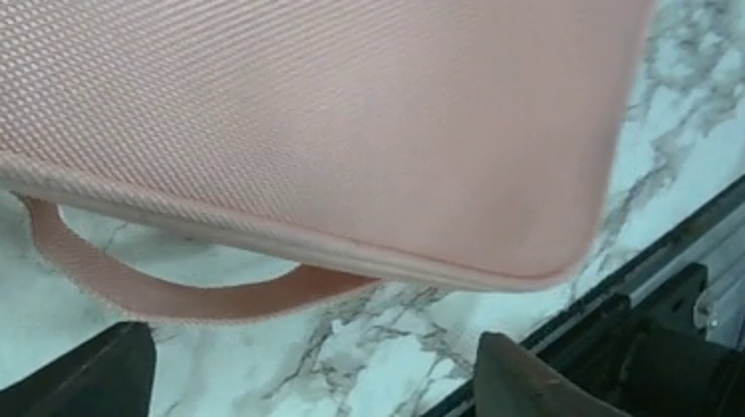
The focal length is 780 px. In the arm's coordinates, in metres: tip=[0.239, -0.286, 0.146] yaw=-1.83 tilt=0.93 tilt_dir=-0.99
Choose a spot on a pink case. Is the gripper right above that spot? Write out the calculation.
Pink case: pixel (314, 18)
Spot straight below the gripper: (91, 263)
Error right in the image ≈ 0.026 m
Error up in the image ≈ 0.064 m
Image right, in the arm's axes = (cos(yaw), sin(yaw)) = (cos(-1.83), sin(-1.83)) = (-0.256, -0.967)
Image up, in the arm's axes = (-sin(yaw), cos(yaw)) = (0.967, -0.256)
Move = error right × image right + error up × image up = 0.026 × (-0.256, -0.967) + 0.064 × (0.967, -0.256) = (0.055, -0.042) m
Goal = tip + move = (0.239, -0.286) + (0.055, -0.042) = (0.294, -0.328) m
Length of the move = √(0.055² + (-0.042)²) = 0.069 m
Lined up (within 0.02 m)? 0.069 ≥ 0.02, so no
